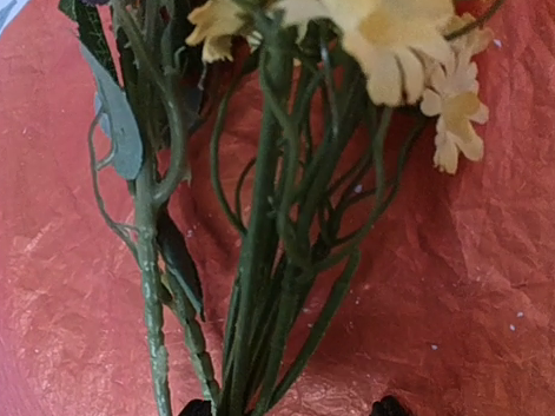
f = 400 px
Depth of the spot at <395, 91> from the viewer?
A) 4 cm B) 11 cm C) 2 cm D) 6 cm

D

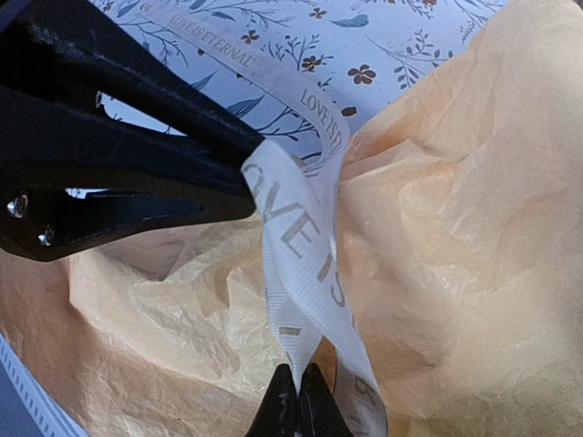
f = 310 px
Depth of the spot at <93, 104> from the viewer?
A) 4 cm B) 8 cm C) 1 cm D) 2 cm

B

